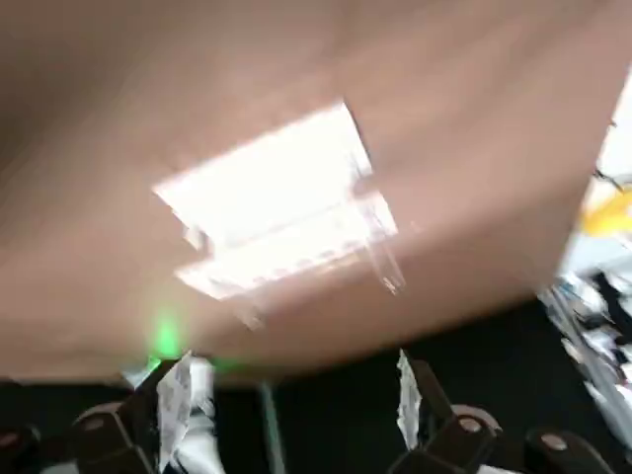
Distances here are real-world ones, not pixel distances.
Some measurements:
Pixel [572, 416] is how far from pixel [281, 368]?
Around 893mm
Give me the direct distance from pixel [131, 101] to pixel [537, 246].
Around 797mm
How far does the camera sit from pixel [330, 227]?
Around 544mm
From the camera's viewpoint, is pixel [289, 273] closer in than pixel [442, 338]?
Yes
